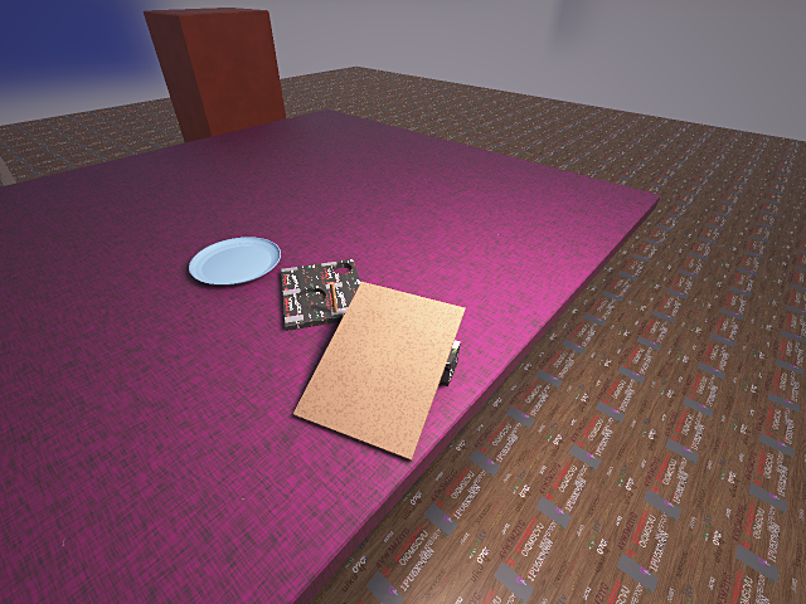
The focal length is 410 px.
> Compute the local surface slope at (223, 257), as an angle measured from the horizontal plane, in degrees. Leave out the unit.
1
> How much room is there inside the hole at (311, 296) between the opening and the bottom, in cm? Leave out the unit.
0.7
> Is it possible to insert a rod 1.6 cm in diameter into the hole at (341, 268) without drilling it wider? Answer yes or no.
yes
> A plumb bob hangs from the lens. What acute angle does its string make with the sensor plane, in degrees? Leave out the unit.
39
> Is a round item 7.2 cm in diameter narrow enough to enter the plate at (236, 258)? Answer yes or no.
yes
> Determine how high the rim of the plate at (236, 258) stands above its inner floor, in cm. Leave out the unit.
0.8
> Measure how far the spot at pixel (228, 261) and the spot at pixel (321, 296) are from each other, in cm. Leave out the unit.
17.9
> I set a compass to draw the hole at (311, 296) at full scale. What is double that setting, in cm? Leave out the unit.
3.9
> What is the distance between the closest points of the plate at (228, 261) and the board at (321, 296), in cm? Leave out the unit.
1.1
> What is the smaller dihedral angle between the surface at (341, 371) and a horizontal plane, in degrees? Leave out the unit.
20
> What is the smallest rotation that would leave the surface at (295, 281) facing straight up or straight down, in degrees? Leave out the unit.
0
